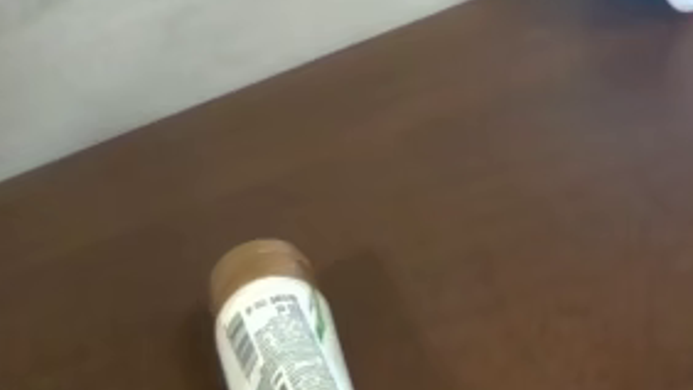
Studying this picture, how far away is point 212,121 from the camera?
59.1 centimetres

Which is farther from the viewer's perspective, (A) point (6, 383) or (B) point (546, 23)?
(B) point (546, 23)

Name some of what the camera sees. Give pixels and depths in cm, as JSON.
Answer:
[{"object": "tan cap", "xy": [261, 266], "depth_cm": 32.7}]

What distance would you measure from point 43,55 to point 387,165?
296mm

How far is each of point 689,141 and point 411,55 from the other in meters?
0.218

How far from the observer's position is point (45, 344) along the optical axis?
0.422 meters

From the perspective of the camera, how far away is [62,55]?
1.926 feet

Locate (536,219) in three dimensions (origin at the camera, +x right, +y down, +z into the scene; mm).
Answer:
(85, 11, 383)

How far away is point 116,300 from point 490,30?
30.8cm

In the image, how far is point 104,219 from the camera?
1.702 feet

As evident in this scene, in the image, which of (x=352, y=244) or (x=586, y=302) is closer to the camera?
(x=586, y=302)

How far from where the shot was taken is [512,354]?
0.322 metres

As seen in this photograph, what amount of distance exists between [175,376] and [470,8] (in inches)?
14.29

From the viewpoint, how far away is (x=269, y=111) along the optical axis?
572 mm

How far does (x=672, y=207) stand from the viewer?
1.192 feet

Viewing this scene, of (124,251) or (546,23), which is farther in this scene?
(546,23)

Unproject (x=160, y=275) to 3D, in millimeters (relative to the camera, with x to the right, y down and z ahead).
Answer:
(-106, 46, 444)

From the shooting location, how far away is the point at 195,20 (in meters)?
0.590
